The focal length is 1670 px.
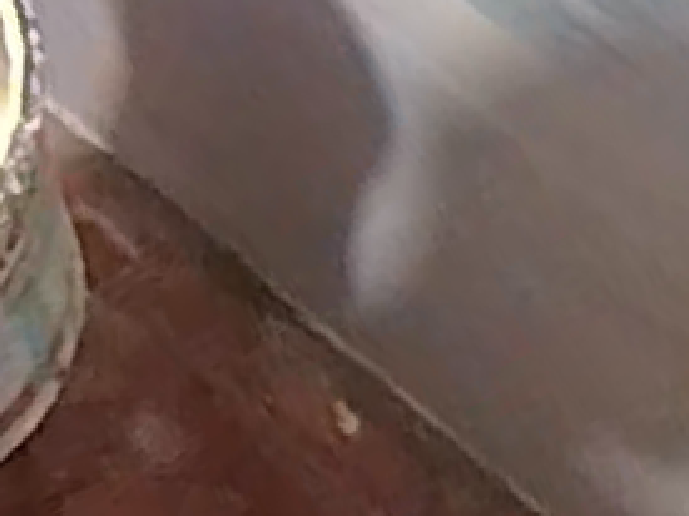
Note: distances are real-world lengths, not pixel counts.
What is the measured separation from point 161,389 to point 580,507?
0.314m

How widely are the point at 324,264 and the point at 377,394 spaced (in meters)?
0.103

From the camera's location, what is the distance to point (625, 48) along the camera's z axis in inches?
31.14

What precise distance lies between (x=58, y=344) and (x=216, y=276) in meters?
0.626

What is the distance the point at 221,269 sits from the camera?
124.6 centimetres

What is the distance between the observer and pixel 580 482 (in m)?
1.201

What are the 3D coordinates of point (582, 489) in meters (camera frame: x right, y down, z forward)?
(0.168, 0.163, 1.200)

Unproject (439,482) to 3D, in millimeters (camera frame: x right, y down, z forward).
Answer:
(68, 161, 1218)

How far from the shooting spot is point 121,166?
1.226 meters

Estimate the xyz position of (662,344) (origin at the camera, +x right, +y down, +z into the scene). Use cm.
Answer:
(22.2, 6.0, 118.5)

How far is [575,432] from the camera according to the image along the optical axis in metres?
1.203

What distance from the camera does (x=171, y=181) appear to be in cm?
122.9

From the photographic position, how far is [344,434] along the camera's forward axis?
1.232m

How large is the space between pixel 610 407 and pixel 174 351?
1.049 ft

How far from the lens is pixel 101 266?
125.4 cm

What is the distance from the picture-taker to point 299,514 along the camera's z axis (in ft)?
4.012
